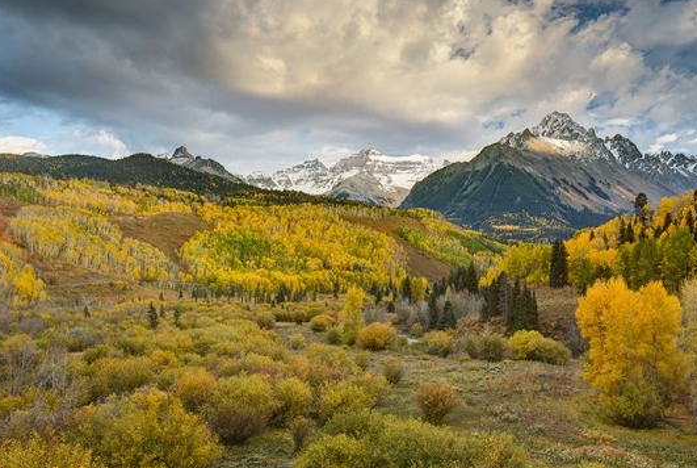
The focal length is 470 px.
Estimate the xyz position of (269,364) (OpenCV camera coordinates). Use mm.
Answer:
(-5552, 9407, 33685)

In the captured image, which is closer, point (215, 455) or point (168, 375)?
point (215, 455)

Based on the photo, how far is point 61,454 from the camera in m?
13.8

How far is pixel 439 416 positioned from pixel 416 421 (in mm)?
10083

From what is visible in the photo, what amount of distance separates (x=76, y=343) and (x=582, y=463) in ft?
125

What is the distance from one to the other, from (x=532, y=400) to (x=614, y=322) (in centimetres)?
848

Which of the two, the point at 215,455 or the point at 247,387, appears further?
the point at 247,387

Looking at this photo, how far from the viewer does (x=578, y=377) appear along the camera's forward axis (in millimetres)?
43906

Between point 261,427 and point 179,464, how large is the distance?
7.40 meters

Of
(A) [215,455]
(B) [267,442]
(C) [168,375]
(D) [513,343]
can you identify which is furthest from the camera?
(D) [513,343]

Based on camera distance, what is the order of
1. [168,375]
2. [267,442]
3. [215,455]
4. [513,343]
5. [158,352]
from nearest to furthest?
[215,455] < [267,442] < [168,375] < [158,352] < [513,343]

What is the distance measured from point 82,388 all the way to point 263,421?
991cm

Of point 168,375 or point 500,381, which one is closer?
point 168,375

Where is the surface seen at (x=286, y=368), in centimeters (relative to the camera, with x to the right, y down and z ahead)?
(-441, 984, 3412)

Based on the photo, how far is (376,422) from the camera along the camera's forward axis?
2053 centimetres

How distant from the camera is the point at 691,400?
102 ft

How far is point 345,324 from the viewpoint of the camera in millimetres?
69258

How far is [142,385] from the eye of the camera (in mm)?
29205

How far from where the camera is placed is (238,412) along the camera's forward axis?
23422 millimetres

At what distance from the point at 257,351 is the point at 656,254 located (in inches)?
2568

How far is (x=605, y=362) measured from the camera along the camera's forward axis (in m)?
33.9

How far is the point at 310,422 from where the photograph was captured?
2346cm

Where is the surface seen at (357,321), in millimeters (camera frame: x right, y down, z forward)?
(1541, 13654, 72462)
